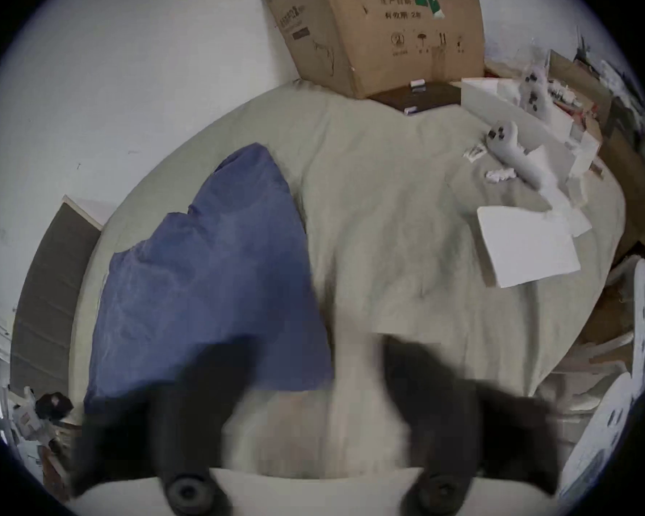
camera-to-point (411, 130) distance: 28.6 cm.
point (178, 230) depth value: 28.1 cm.
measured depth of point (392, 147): 27.5 cm.
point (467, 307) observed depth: 15.3 cm.
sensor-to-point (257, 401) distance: 16.4 cm.
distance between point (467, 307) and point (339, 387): 13.2 cm.
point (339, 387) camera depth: 15.5 cm.
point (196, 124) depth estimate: 72.8 cm.
